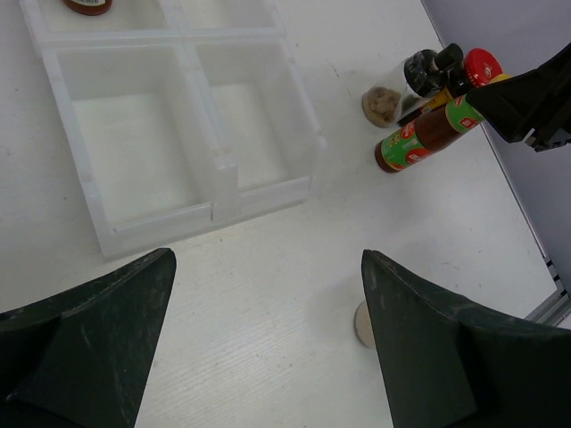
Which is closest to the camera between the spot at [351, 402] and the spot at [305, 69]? The spot at [351, 402].
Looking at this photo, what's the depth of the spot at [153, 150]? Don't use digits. Thirty-eight centimetres.
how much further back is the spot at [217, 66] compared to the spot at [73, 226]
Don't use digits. Six centimetres.
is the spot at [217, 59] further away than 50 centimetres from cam No.
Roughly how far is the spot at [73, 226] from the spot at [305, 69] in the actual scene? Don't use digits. Thirty-six centimetres.
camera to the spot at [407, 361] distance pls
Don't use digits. Ten centimetres.
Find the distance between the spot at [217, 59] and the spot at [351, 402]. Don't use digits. Forty-two centimetres.
